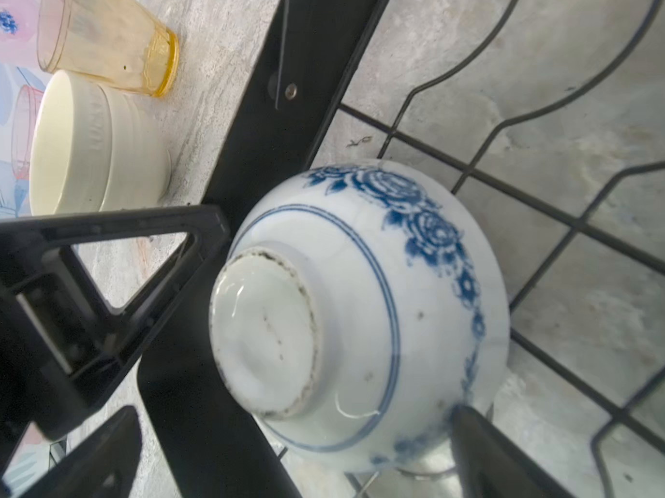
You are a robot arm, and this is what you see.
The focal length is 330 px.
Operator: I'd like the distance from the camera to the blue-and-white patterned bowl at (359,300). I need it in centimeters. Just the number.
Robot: 8.9
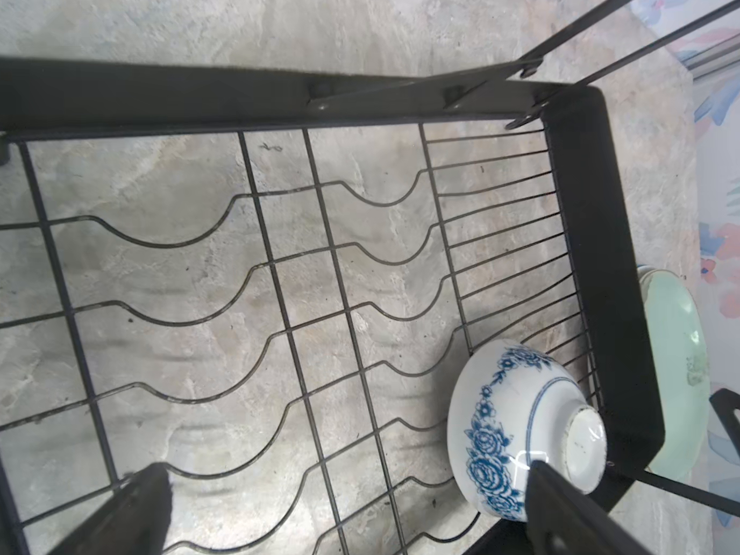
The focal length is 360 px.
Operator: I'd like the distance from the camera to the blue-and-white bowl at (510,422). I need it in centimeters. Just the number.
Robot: 22.9
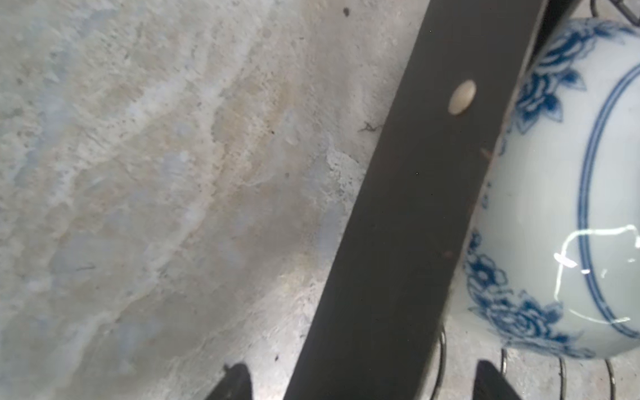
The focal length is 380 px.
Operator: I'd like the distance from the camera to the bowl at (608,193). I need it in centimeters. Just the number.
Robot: 8.2
